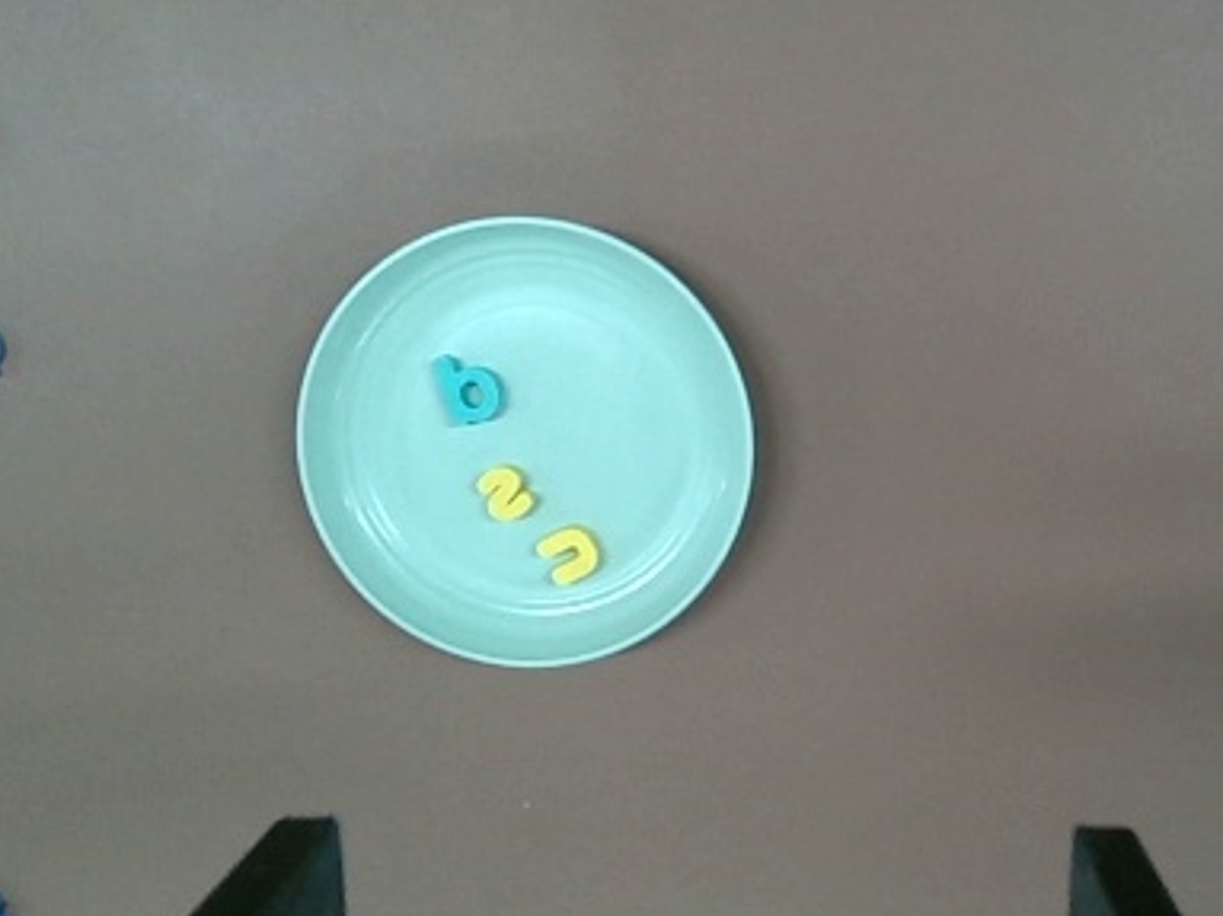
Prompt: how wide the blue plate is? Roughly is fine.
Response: About 197 millimeters.

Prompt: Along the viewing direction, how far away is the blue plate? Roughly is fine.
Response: Its depth is about 554 millimeters.

